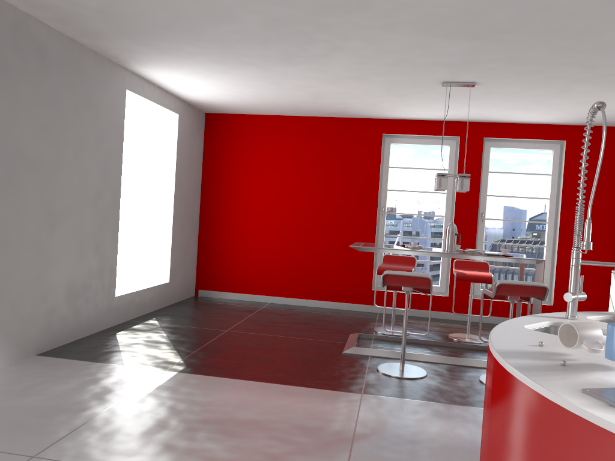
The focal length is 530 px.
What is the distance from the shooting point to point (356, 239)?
7.20 metres

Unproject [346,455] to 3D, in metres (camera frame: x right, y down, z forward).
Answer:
(0.21, 1.19, 2.82)

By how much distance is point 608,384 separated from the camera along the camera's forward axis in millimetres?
1353

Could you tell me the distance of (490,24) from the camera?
3549 millimetres

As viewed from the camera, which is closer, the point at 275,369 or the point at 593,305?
the point at 275,369

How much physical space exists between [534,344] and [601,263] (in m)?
0.77

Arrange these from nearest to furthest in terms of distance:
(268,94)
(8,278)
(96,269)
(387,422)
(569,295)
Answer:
1. (569,295)
2. (387,422)
3. (8,278)
4. (96,269)
5. (268,94)

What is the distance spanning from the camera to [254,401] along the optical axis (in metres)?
3.53

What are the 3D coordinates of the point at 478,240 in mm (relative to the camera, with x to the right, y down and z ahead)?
(2266, 131, 7038)

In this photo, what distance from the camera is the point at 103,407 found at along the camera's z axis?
3.27 metres

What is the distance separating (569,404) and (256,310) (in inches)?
226

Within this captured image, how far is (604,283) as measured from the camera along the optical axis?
263 inches

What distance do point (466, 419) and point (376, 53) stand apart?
9.31ft

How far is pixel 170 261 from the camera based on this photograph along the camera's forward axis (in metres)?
6.69

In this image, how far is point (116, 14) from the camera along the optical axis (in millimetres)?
3798

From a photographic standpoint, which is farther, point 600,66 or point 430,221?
point 430,221

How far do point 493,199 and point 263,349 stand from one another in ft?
12.7

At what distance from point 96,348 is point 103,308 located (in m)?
0.71

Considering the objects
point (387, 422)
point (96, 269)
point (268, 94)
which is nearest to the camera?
point (387, 422)

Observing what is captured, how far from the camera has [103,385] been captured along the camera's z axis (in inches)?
144

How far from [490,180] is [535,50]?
3179mm

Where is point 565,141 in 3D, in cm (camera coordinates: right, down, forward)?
(327, -113, 675)

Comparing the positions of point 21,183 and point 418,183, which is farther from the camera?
point 418,183
